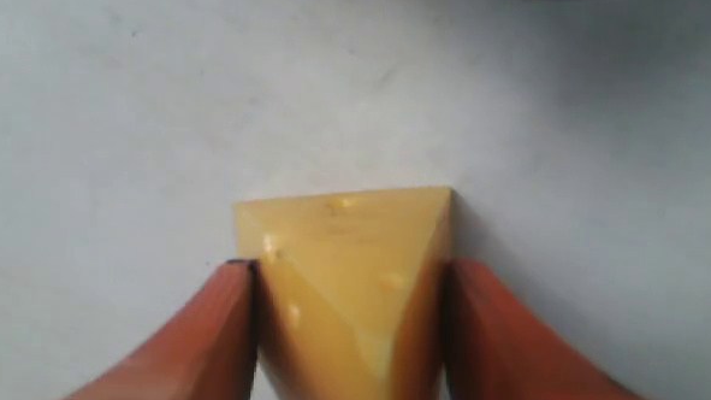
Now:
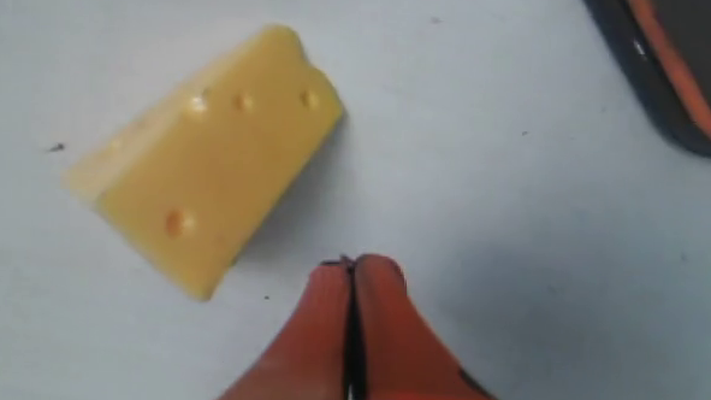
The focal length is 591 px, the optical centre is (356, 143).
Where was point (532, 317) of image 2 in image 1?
out of view
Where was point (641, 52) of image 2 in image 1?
out of view
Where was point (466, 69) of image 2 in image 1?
out of view
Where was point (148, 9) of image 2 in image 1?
[502, 215]
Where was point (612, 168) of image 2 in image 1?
out of view
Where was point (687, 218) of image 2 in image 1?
out of view
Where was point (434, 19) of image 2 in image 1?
out of view
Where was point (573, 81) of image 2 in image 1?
out of view
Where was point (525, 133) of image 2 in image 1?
out of view
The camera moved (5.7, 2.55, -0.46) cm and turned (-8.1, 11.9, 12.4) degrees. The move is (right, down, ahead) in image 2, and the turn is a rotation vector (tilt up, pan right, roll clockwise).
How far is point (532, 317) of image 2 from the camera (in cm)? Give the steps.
Match in image 1: out of view, so can't triangulate
Depth ~ 21.0 cm
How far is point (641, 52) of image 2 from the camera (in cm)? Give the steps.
Match in image 1: out of view, so can't triangulate
Depth ~ 19.1 cm
